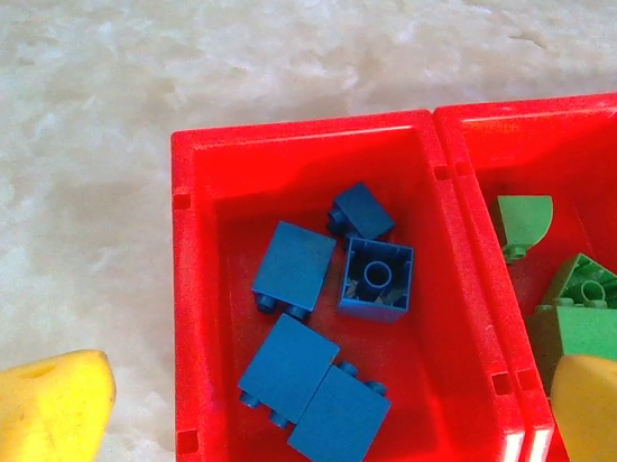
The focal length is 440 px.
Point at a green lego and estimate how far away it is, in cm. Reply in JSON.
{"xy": [522, 219], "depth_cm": 23.8}
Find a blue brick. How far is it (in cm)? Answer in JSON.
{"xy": [287, 368], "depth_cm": 20.0}
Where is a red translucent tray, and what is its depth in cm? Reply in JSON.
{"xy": [611, 155], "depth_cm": 24.1}
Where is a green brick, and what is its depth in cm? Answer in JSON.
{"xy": [559, 331], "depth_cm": 19.2}
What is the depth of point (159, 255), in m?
0.25
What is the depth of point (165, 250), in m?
0.25
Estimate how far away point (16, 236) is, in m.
0.25
